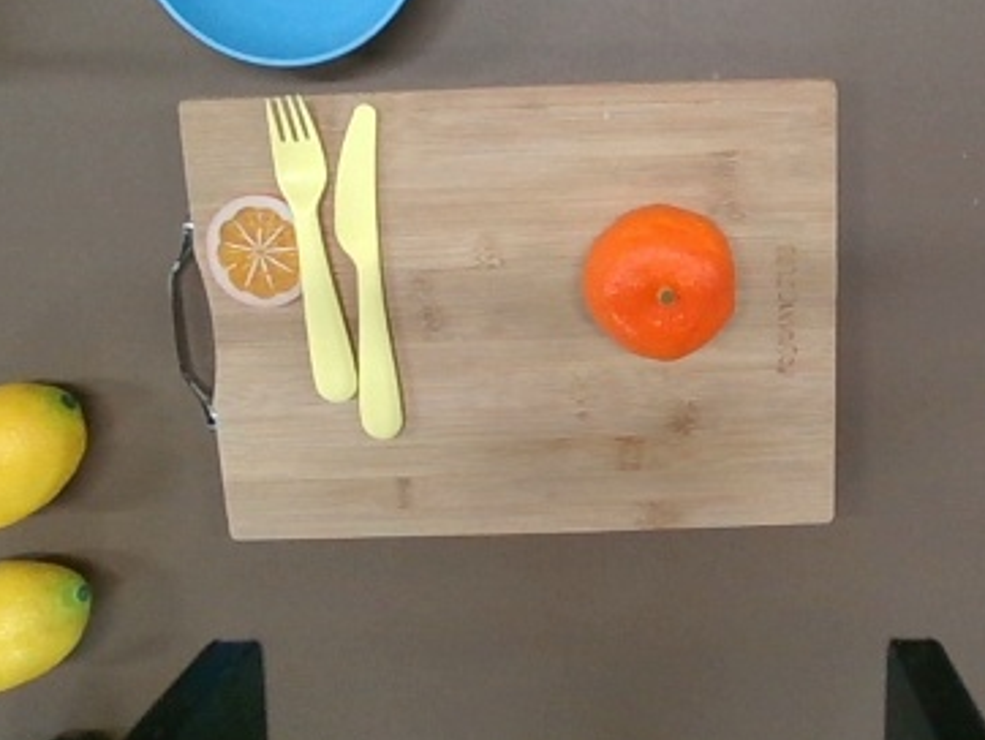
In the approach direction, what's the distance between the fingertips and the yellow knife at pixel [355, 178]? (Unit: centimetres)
Something like 37.4 cm.
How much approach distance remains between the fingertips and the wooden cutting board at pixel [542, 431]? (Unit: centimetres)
39.3 cm or so.
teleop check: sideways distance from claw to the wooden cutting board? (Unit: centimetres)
Should be 4.5 cm to the left.
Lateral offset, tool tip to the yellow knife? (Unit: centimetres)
Roughly 13.6 cm to the left.
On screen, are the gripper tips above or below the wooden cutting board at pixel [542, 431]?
In the image, the gripper tips are below the wooden cutting board at pixel [542, 431].
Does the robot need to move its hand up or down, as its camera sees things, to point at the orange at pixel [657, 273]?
That's a move up.
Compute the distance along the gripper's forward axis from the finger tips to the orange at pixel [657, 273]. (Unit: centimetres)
About 32.6 cm.
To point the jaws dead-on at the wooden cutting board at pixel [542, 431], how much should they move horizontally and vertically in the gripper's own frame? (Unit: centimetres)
Shift 4.5 cm to the left and 6.1 cm down.
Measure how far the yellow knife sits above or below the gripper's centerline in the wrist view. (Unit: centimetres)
Offset is 7.3 cm up.
